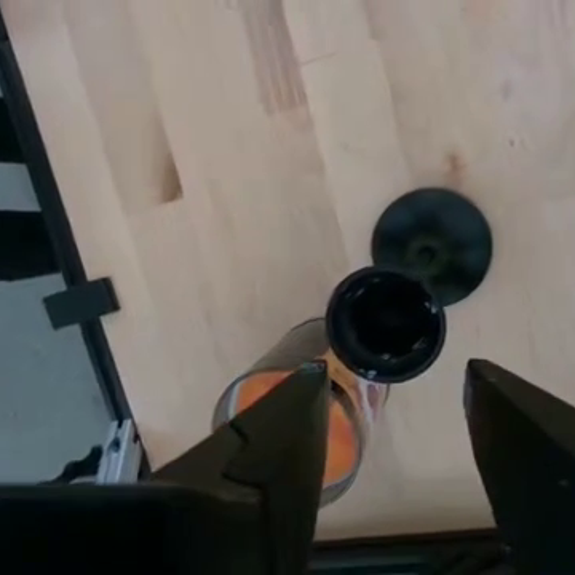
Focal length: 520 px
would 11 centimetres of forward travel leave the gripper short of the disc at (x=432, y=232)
Yep

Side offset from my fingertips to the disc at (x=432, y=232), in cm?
Right 3.7 centimetres

